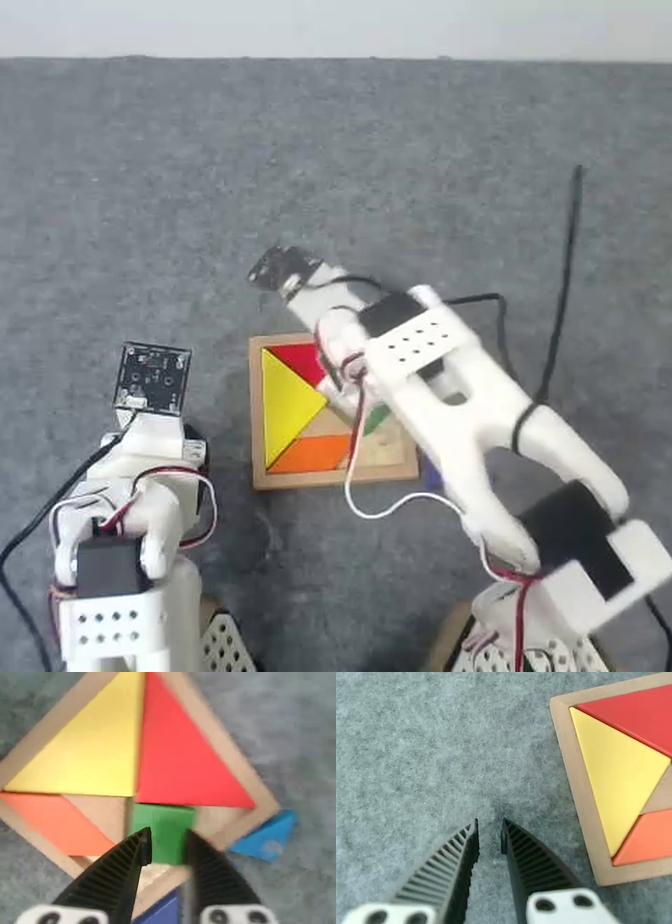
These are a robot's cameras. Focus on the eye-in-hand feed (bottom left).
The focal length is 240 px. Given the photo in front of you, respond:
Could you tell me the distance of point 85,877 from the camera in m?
0.09

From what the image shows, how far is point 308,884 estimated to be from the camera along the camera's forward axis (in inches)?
6.63

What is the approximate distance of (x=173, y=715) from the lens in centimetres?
11.9

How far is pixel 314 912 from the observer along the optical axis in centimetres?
17.6

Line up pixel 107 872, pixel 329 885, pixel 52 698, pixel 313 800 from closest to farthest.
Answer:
pixel 107 872
pixel 52 698
pixel 313 800
pixel 329 885

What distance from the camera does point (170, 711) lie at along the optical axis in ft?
0.39

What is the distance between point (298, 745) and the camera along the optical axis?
0.14 metres

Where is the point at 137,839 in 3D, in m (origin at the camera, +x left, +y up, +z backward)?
(0.014, -0.022, -0.116)

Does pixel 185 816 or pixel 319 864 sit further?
pixel 319 864

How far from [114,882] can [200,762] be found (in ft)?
0.24

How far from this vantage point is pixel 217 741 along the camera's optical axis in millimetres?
125

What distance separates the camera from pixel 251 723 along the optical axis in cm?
13.4

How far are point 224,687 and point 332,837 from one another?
12.1cm

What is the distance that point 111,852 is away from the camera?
0.341 feet

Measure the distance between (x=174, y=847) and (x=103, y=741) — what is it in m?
0.07

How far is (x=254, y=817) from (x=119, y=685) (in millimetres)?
103

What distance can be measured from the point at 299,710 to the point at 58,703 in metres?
0.13

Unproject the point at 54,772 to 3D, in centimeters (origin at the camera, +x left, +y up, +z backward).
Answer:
(5.8, 1.2, -12.5)

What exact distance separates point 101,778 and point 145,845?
0.04 meters

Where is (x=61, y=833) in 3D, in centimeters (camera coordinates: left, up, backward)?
(5.9, -2.2, -13.5)

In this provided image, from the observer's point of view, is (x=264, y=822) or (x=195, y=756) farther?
(x=264, y=822)

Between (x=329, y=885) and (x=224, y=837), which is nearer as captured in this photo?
(x=224, y=837)

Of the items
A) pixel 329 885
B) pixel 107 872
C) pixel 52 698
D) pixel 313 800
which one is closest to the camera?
pixel 107 872
